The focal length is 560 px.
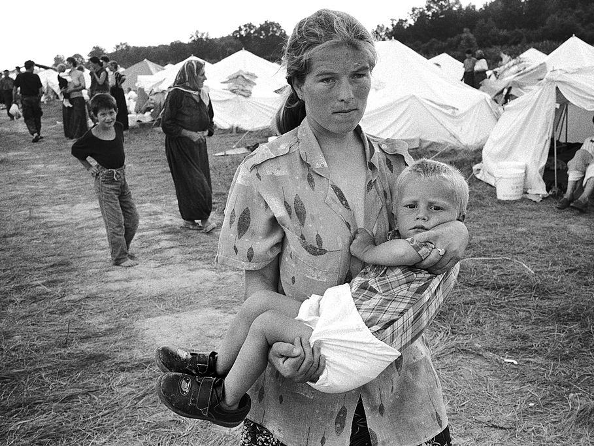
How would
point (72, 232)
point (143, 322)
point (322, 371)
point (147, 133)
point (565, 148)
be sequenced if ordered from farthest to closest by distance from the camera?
point (147, 133) > point (565, 148) > point (72, 232) > point (143, 322) > point (322, 371)

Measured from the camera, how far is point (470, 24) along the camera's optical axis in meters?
45.7

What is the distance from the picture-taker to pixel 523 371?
10.8ft

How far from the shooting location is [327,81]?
4.55 ft

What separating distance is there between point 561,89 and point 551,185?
1.34m

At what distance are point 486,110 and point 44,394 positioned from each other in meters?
10.4

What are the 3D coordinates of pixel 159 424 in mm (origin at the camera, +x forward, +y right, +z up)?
(2889, -711, -1036)

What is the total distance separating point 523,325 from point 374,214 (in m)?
2.81

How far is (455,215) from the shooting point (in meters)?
1.55

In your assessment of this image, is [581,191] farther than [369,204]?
Yes

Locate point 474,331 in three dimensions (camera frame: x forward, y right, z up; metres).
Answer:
(3.77, 1.20, -0.74)

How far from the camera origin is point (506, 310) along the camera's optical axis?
160 inches

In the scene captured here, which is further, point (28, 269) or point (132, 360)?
point (28, 269)

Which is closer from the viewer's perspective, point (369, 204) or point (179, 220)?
point (369, 204)

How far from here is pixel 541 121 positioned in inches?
316

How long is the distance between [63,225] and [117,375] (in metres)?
4.09

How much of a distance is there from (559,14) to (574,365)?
145 ft

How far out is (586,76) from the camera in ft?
24.8

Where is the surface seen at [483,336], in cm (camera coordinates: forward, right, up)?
(371, 124, -76)

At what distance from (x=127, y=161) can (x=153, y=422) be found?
9.83m

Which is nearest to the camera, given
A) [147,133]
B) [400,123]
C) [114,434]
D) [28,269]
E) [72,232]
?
[114,434]

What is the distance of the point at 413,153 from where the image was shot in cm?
1059

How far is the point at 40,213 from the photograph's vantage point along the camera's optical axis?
7586 millimetres
